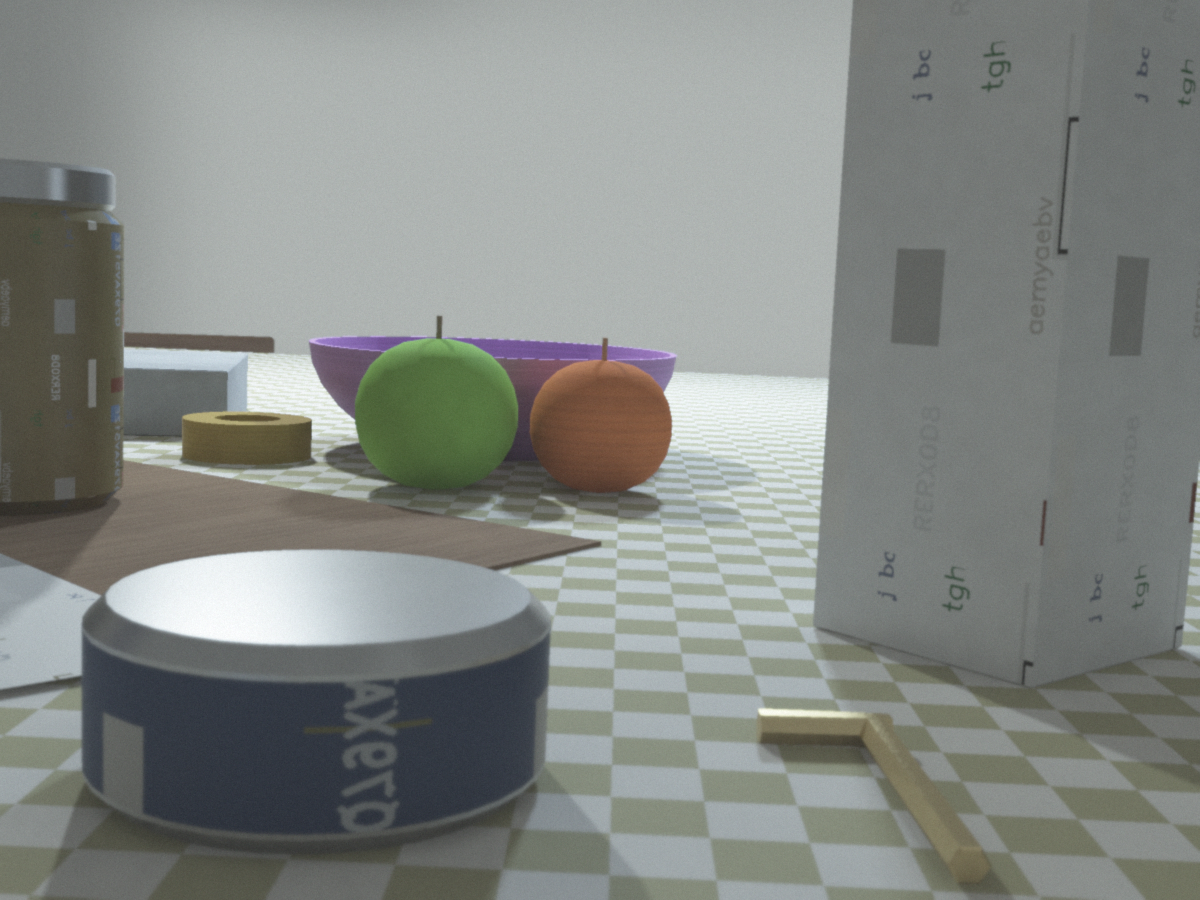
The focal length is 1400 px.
### delta depth the hex key near (895, 770) vs the can near (313, 698) in inches? Roughly is fine. Number only.
2

### In three-dimensional space, how far apart are the can near (313, 698) and the hex key near (895, 770) in inches? Roughly is fine. Number only.
4

### how much further is point (983, 215) than point (401, 678) from the cam
I need it in inches. Roughly is fine. Number only.
5

### From the viewpoint of this shot, is point (37, 521) under 40 inches away?
yes

### From the camera's point of view, is point (197, 570) more than 18 inches away?
no

### which one is more distant point (578, 419) or point (89, 680)
point (578, 419)

### Depth to point (825, 400), please. I need it in inches. Roughly is fine. Number only.
48

### Now find how far point (983, 215) is from point (578, 419). I need it in inches. Roughly is fine. Number only.
11

